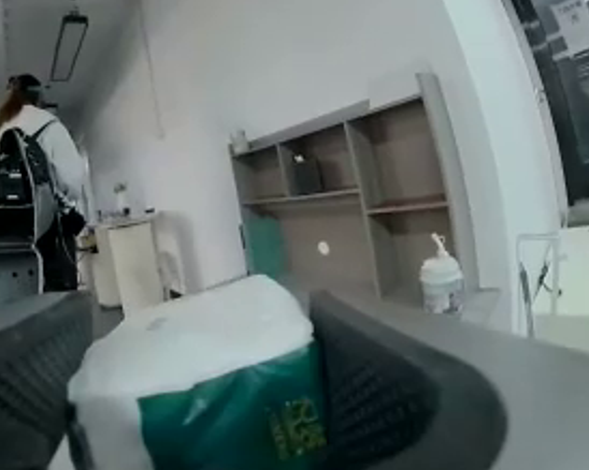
Q1. Find the depth of point x=256, y=162. (Unit: feet)
A1. Around 4.8 feet.

Q2. Range to point x=121, y=196, in feet?
A2. Around 8.2 feet.

Q3. closest to cam between point x=360, y=138 and point x=209, y=284?
A3. Point x=360, y=138.

Q4. Is point x=396, y=78 nearer to the camera than point x=138, y=1, or the other way round?
A4. Point x=396, y=78.

Q5. If I'm looking through this camera, how far away is point x=347, y=54, in feet?
A5. Around 3.3 feet.

Q6. Could you tell me how far apart point x=360, y=138 and point x=138, y=1 really are, in feet?
A6. Around 7.8 feet.

